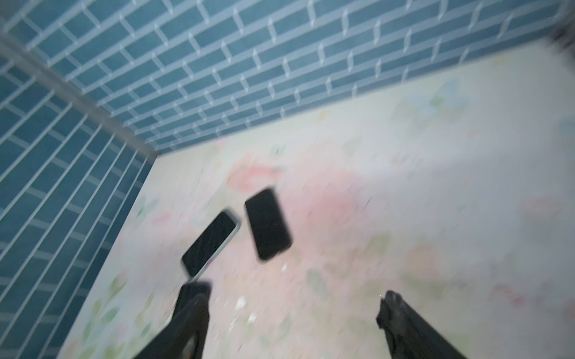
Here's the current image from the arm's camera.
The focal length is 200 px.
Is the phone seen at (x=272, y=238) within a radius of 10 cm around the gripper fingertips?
no
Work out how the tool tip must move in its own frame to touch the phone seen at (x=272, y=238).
left: 3.5 cm, down: 17.6 cm and forward: 25.2 cm
